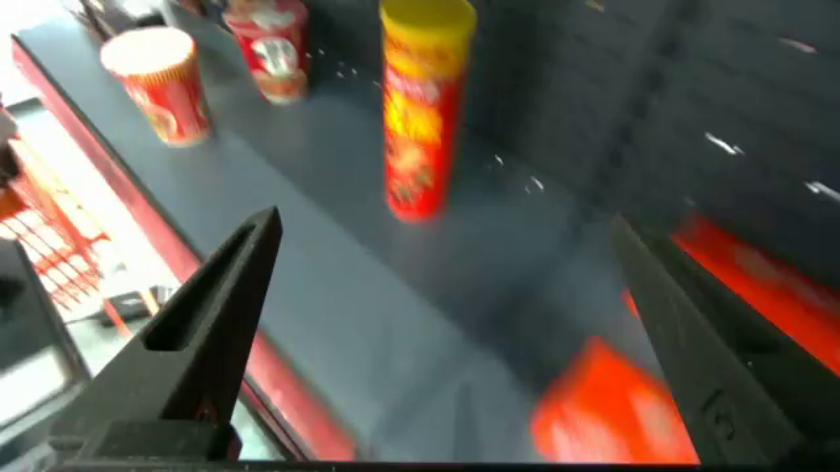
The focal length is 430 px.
the shelved can near <150, 57> z distance from camera: 46 centimeters
the shelved can near <150, 57> grasp width: 8 centimeters
